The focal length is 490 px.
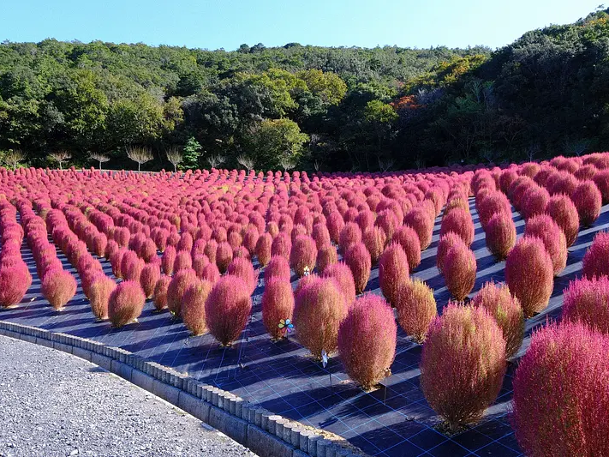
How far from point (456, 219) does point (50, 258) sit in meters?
10.3

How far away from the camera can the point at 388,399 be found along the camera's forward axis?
17.9 ft

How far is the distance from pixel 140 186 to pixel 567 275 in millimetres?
25838

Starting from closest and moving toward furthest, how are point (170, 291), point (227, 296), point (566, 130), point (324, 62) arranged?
point (227, 296) → point (170, 291) → point (566, 130) → point (324, 62)

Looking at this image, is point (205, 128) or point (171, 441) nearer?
point (171, 441)

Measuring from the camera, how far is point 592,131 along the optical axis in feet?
105

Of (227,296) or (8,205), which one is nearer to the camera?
(227,296)

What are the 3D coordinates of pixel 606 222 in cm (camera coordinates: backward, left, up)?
(-1055, -664, 13)

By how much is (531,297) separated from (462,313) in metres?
2.60

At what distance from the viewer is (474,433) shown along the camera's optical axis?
178 inches

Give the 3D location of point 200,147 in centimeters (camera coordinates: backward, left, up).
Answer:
(-4789, 1008, 785)

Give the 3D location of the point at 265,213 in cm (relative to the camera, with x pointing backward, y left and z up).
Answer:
(-1845, 145, 58)

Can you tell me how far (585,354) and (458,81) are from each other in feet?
138

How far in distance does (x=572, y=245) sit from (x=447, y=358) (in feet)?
21.1

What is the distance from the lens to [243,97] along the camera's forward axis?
47647 millimetres

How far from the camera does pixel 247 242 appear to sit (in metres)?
13.2

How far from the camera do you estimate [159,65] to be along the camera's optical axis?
224 ft

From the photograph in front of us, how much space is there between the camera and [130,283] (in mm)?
9510

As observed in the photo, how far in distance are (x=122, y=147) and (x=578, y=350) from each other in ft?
172

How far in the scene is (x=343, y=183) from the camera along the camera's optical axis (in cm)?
2452

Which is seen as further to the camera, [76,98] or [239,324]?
[76,98]

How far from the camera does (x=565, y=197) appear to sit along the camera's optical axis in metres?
9.13

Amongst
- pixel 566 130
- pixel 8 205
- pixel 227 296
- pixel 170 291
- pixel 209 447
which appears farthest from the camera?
pixel 566 130
